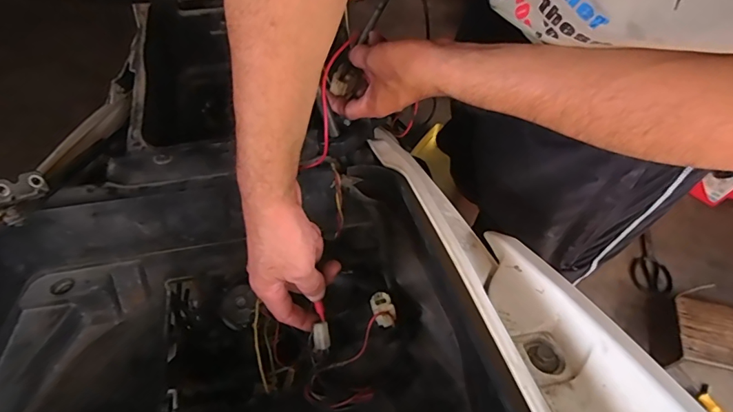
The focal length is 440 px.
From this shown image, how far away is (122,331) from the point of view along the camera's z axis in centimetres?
49.2

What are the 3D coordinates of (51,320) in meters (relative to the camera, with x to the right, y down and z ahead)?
(-0.333, 0.120, 0.461)

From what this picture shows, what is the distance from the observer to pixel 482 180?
536mm

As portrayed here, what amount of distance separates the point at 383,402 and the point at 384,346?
0.062m

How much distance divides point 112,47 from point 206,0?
1.592m

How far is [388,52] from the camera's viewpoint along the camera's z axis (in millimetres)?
395

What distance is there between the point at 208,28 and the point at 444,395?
0.703m

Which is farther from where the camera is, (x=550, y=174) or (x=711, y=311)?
(x=711, y=311)

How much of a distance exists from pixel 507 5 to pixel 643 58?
119mm

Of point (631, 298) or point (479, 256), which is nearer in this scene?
point (479, 256)

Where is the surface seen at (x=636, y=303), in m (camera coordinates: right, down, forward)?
(0.756, 0.273, 1.223)

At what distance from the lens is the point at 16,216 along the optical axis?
0.406 metres

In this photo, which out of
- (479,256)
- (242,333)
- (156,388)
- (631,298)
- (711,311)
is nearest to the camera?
(479,256)

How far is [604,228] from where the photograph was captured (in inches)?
17.30

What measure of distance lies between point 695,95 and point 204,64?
2.516 feet

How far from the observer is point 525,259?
34.7 centimetres

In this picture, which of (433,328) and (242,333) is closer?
(433,328)

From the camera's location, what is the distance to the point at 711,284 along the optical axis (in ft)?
4.131

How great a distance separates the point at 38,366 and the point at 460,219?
1.487 ft

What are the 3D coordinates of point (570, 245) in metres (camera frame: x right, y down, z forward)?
(0.213, 0.041, 0.456)

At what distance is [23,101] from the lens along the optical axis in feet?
5.866

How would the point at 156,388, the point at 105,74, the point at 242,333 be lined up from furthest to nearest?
the point at 105,74, the point at 242,333, the point at 156,388

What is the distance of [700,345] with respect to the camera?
104.3 cm
